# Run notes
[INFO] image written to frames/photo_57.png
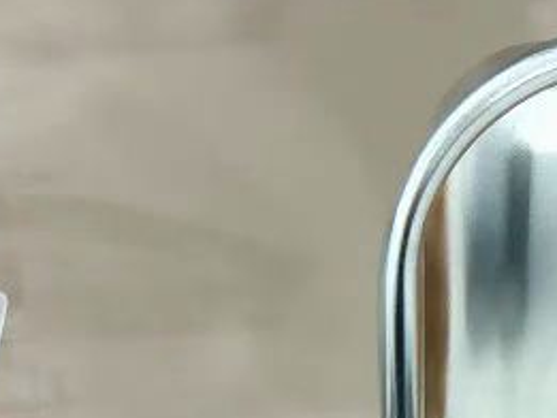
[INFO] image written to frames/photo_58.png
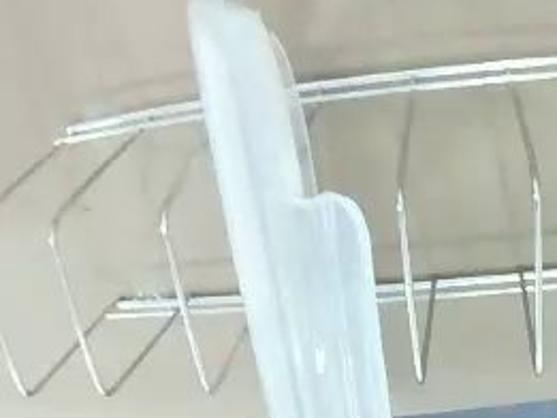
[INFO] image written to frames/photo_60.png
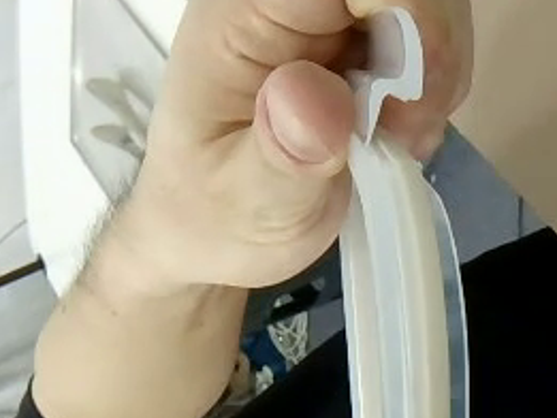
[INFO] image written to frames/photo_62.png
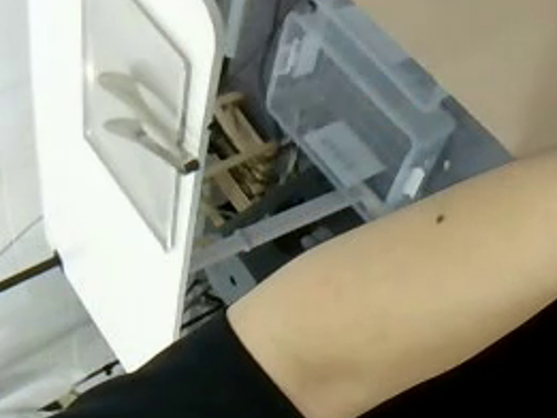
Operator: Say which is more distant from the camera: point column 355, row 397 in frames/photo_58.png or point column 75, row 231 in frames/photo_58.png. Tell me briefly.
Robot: The more distant is point column 75, row 231 in frames/photo_58.png.
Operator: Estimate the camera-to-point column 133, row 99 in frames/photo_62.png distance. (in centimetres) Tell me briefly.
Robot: Estimated at 109.7 centimeters.
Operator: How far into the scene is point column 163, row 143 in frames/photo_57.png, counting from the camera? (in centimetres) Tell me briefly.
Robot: Point column 163, row 143 in frames/photo_57.png sits about 34.7 centimeters away.
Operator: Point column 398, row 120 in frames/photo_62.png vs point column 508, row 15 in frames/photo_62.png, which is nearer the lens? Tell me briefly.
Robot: Going with point column 508, row 15 in frames/photo_62.png.
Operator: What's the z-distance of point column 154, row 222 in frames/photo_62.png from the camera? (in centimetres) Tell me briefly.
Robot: 123.5 centimeters or so.
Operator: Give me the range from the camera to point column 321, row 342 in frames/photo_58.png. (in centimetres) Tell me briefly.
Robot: 15.8 centimeters from the camera.
